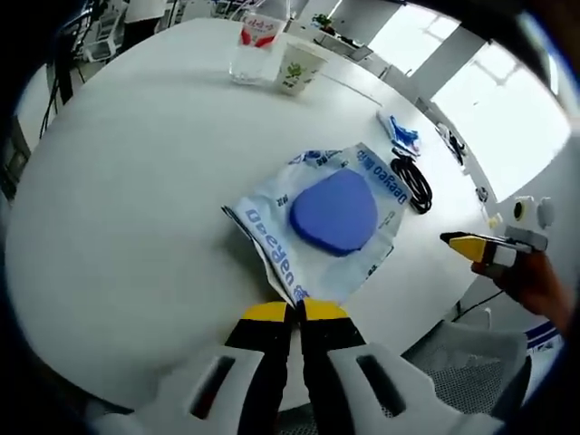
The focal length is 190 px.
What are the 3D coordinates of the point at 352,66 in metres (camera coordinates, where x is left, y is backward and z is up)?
(-0.263, -0.668, 0.703)

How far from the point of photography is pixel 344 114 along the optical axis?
306 mm

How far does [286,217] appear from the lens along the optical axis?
14.7 centimetres

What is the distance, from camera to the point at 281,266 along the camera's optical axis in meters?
0.122

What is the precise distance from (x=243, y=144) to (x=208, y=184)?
0.058 m

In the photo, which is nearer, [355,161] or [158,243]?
[158,243]

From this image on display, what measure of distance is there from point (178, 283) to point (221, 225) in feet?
0.174

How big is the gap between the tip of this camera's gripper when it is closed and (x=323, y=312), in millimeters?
38

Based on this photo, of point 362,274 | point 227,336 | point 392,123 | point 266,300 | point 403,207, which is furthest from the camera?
point 392,123

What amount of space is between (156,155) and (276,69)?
0.303 metres

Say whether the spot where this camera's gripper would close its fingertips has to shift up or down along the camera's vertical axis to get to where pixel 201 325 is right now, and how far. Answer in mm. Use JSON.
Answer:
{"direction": "down", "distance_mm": 20}

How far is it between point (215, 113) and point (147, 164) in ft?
0.316

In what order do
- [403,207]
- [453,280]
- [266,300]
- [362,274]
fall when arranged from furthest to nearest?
1. [453,280]
2. [403,207]
3. [362,274]
4. [266,300]

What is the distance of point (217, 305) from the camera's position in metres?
0.108

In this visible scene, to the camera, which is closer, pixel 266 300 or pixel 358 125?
pixel 266 300

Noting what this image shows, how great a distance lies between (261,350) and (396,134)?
448mm

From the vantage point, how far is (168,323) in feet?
0.288

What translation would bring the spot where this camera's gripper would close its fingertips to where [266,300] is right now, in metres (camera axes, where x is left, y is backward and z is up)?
(0.018, 0.001, -0.008)

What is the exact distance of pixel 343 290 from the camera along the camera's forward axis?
0.144m

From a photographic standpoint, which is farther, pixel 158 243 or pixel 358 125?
pixel 358 125

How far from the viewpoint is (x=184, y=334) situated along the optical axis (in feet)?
0.294

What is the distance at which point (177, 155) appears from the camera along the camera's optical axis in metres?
0.139

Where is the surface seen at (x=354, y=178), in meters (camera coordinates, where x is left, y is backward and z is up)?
(-0.064, -0.201, 0.042)

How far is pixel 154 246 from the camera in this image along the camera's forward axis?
0.343 feet

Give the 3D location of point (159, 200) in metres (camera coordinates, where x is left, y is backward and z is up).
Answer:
(0.104, -0.118, 0.012)

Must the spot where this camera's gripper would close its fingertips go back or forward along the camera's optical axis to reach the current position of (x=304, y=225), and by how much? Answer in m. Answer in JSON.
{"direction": "forward", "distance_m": 0.022}

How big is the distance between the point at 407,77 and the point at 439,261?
184.7cm
